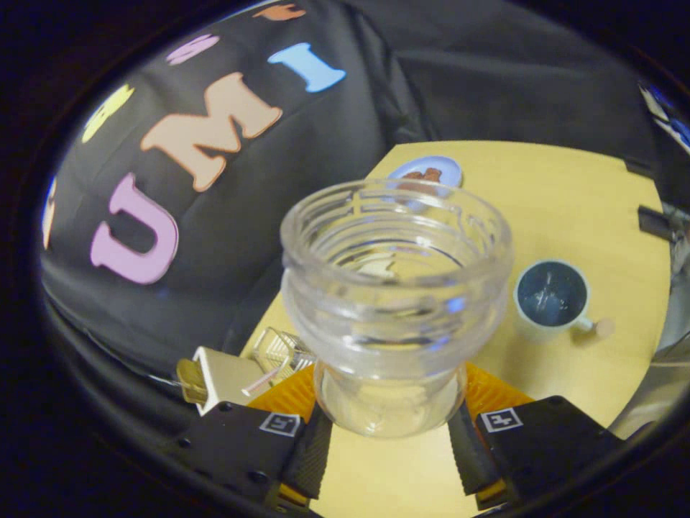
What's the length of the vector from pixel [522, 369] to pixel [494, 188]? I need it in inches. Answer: 13.9 in.
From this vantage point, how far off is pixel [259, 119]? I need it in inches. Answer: 21.6 in.
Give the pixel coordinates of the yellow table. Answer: [573, 208]
